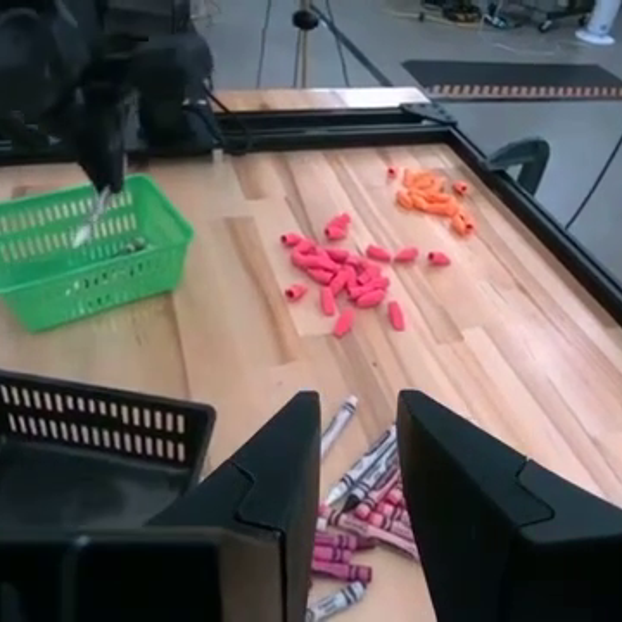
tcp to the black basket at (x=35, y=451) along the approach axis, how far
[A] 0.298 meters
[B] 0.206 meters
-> B
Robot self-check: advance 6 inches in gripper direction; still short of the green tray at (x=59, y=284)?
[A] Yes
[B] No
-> A
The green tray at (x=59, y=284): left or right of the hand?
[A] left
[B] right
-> A
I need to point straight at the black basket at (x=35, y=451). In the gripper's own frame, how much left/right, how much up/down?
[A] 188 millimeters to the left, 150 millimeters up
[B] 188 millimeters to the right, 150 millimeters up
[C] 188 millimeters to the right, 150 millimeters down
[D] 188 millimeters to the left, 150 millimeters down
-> D
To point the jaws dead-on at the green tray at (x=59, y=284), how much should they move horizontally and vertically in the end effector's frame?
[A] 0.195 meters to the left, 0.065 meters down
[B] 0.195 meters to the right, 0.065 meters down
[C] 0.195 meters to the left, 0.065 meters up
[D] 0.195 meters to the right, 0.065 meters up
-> A
